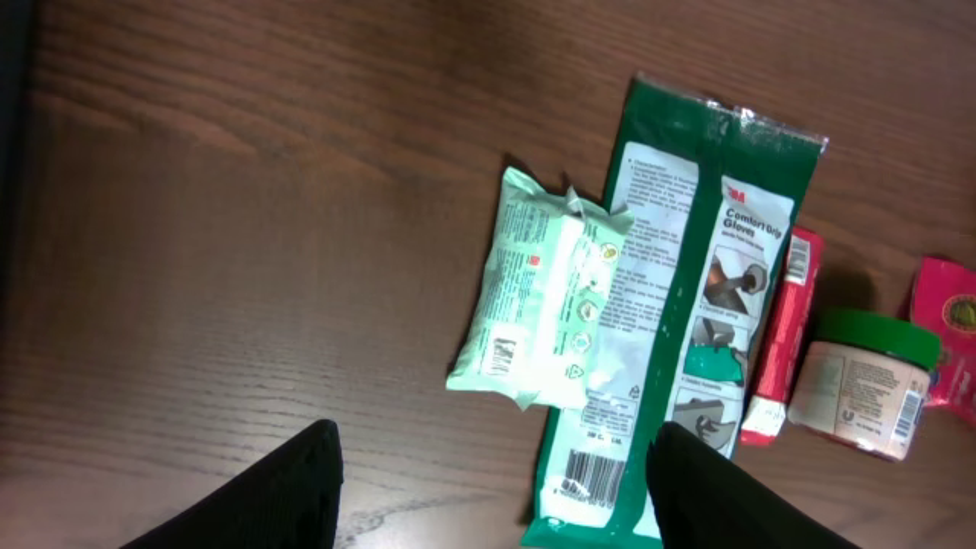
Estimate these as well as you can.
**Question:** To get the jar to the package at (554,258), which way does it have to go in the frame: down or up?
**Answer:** up

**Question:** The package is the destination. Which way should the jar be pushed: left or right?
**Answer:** left

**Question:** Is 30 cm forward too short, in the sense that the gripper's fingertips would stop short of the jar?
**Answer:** no

